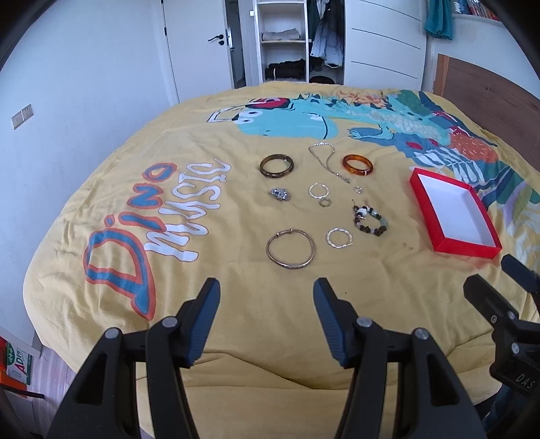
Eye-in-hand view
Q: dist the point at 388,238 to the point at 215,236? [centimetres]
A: I'd say 27.9cm.
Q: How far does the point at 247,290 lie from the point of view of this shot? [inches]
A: It's about 10.0in away.
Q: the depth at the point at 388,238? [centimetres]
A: Estimated at 29.9cm.
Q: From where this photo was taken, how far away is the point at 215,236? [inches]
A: Approximately 12.3in.
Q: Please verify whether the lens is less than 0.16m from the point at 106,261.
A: Nope.
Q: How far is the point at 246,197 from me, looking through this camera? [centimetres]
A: That's 37.6cm.
